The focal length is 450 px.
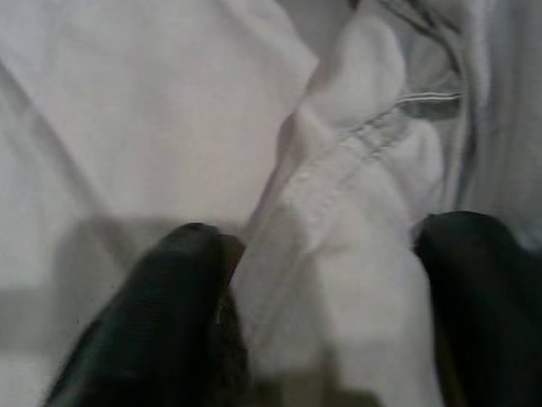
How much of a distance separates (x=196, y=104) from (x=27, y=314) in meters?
0.059

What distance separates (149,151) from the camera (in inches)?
4.25

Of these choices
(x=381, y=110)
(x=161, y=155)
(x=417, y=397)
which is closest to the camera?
(x=417, y=397)

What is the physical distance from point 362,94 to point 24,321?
83 mm

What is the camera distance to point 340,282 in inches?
2.97

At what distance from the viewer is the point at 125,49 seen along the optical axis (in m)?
0.123

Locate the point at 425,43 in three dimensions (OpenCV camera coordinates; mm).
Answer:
(34, -35, 95)

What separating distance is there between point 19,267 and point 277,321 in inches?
2.38

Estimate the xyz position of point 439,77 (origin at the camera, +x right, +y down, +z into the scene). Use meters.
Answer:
(0.036, -0.027, 0.093)

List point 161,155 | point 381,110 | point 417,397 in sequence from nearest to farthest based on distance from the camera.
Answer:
point 417,397
point 381,110
point 161,155

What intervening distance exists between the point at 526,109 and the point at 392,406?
6.2cm

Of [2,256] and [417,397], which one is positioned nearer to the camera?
[417,397]

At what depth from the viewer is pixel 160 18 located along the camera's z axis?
0.414ft

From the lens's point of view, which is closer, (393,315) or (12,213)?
(393,315)

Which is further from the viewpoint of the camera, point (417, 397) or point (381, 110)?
point (381, 110)

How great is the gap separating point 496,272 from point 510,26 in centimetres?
5.2

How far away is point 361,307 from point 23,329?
0.228 feet

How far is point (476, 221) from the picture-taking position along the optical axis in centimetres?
7.7

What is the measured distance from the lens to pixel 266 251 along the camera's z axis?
8.1 cm

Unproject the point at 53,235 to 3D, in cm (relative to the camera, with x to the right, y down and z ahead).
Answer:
(-4.9, 0.7, 10.3)

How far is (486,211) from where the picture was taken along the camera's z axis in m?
0.094

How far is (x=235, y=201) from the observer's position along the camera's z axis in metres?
0.099

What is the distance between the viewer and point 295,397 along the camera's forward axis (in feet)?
0.224
